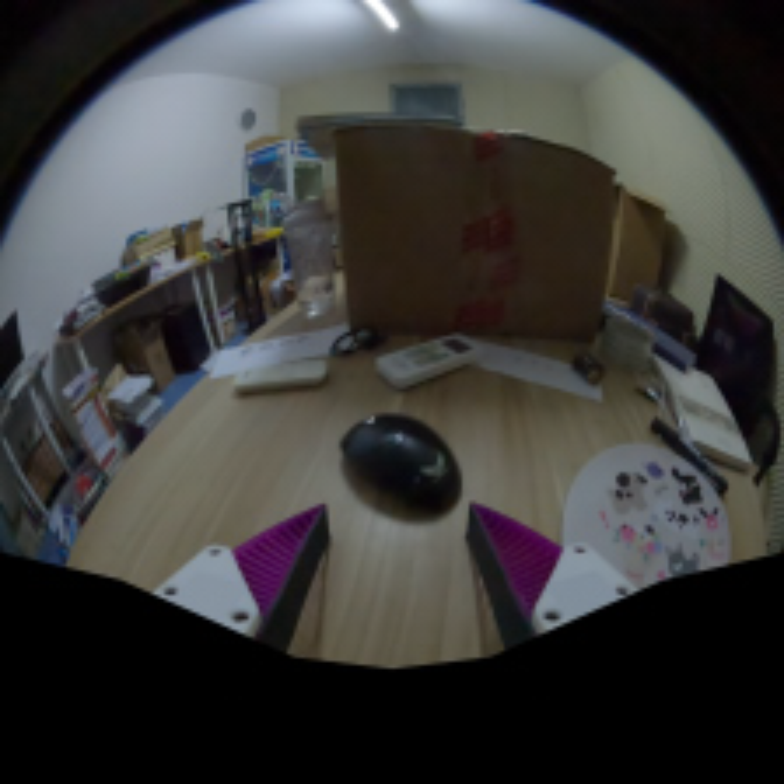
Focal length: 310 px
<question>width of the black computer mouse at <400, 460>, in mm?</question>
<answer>59 mm</answer>
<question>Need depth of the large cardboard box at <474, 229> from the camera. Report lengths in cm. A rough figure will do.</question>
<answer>36 cm</answer>
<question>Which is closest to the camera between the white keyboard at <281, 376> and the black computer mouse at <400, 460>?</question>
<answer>the black computer mouse</answer>
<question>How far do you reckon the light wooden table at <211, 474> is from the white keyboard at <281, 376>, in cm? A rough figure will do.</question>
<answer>15 cm</answer>
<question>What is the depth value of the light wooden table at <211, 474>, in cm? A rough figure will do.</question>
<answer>24 cm</answer>
